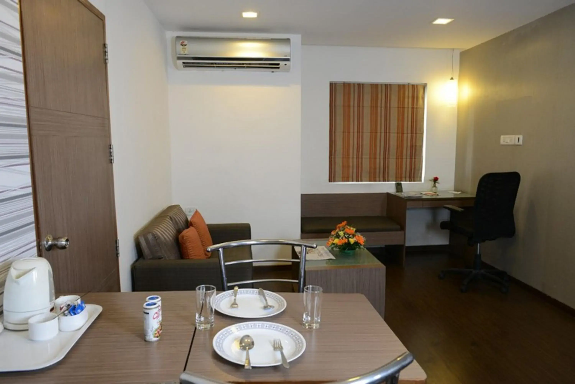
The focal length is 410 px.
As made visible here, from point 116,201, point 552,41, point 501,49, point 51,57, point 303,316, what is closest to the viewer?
point 303,316

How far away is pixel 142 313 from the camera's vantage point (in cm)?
143

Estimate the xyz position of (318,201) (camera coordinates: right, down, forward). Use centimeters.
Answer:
(37, 12, 499)

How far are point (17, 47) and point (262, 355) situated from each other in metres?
1.39

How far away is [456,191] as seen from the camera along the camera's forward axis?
5.01m

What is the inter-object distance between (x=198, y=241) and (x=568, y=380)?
254cm

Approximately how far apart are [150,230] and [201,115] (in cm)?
174

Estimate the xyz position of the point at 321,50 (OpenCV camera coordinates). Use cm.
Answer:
(39, -164, 478)

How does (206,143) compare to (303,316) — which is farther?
(206,143)

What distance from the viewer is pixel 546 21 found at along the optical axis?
3.59m

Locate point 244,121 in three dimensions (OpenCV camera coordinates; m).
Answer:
(-0.45, -0.74, 4.29)

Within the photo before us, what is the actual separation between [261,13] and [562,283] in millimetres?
3409

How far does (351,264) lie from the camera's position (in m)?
3.03

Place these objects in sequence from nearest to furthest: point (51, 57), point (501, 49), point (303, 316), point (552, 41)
point (303, 316) < point (51, 57) < point (552, 41) < point (501, 49)

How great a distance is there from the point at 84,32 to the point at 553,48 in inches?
143

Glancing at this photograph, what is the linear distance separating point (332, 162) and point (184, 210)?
6.10 ft

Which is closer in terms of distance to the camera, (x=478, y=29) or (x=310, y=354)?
(x=310, y=354)

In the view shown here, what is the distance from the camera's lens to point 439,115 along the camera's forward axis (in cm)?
506

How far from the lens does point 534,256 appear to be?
12.4ft

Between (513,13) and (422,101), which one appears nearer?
(513,13)

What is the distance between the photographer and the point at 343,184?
5.03 metres

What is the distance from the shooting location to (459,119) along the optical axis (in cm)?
502

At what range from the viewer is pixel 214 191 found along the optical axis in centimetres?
438
